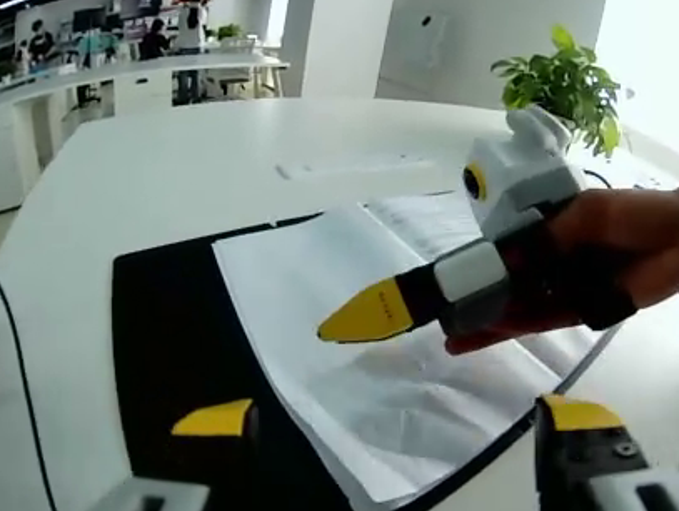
Depth estimate for the potted plant @ (566,87), please. [mm] Roughly is fine.
Answer: 667 millimeters.
For point (327,378) and point (314,86), whose distance to the camera is larger?
Answer: Point (314,86) is deeper.
How far from the camera would you say point (159,498) is? [mm] Roughly is fine.
Answer: It's 56 millimeters away.
How much is the distance from the potted plant @ (566,87) to point (249,189)? [mm] Roughly is fine.
Answer: I get 778 millimeters.
does point (504,476) sit closer to the lens than point (249,189) does
Answer: yes
whats closer to the camera point (261,408) or point (524,12)
Answer: Closer: point (261,408)
